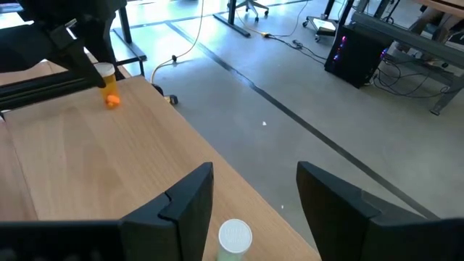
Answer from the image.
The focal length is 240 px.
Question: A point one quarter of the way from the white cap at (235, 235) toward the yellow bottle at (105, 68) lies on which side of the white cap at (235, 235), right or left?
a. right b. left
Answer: b

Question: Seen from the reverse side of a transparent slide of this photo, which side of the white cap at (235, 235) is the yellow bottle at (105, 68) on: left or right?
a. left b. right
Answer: b

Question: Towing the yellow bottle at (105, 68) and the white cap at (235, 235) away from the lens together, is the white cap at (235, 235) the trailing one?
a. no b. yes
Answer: b

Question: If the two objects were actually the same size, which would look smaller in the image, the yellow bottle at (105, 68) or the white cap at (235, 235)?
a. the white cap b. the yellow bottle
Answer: b

